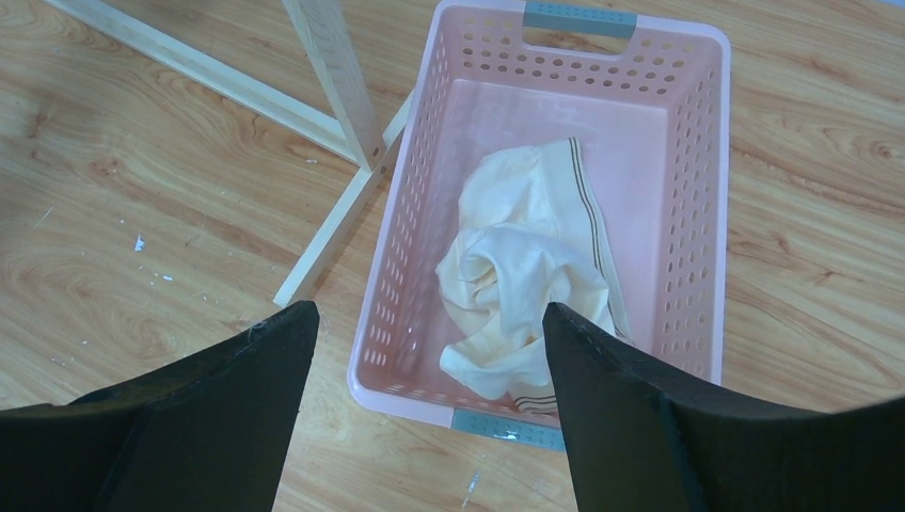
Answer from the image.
The sideways direction that takes the gripper away from the pink basket at (510, 93) is left.
The way the cloth at (529, 258) must go, vertically in the frame, to land at the pink basket at (510, 93) is up.
versus the cloth at (529, 258), the pink basket at (510, 93) in camera depth: farther
To line up with the gripper, the cloth at (529, 258) must be moved to the left in this image.
